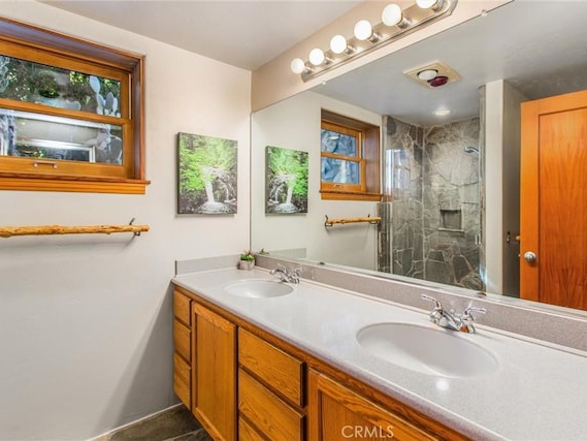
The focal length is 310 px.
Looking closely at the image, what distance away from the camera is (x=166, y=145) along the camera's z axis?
1.90 meters

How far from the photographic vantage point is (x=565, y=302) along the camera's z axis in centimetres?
99

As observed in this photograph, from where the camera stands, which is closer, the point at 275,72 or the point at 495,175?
the point at 495,175

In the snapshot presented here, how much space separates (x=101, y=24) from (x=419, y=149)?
180 centimetres

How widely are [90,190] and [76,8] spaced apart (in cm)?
90

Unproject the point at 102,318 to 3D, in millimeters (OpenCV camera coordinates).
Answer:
(-1047, 539, 1719)

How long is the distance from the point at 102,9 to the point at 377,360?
2.01 meters

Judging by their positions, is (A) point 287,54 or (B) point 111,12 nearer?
(B) point 111,12

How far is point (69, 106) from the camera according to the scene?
1696 mm

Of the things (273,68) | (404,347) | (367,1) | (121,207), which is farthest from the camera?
(273,68)

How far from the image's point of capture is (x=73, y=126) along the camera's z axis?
170cm

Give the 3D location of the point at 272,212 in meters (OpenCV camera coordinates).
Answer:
(-0.15, -0.06, 2.21)

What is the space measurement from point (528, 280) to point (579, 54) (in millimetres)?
773

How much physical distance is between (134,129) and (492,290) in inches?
79.9

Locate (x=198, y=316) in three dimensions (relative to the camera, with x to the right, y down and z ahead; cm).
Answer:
(-50, 51, 164)

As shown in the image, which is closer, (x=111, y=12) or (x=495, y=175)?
(x=495, y=175)

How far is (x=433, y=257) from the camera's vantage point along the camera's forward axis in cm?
136

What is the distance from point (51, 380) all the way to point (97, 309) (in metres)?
0.38

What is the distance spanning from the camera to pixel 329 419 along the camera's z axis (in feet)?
3.00

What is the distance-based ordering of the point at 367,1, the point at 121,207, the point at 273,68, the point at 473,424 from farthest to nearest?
the point at 273,68
the point at 121,207
the point at 367,1
the point at 473,424

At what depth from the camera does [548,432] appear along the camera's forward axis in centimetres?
57

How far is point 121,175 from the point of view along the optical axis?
6.02 feet

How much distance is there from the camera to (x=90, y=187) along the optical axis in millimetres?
1645
